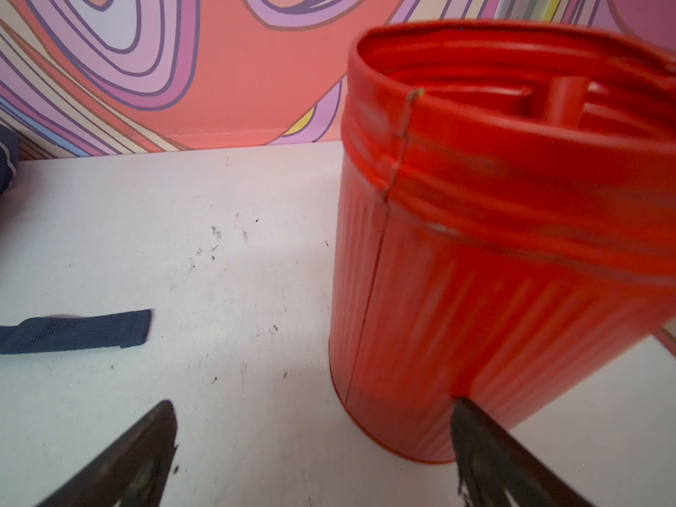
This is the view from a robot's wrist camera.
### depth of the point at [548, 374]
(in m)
roughly 0.083 metres

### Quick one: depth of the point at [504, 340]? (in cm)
roughly 7.4 centimetres

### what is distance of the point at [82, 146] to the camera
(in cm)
roughly 35.4 centimetres

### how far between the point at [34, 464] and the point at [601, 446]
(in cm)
roughly 29.1 centimetres

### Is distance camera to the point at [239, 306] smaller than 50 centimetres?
yep

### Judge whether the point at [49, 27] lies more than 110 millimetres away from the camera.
yep

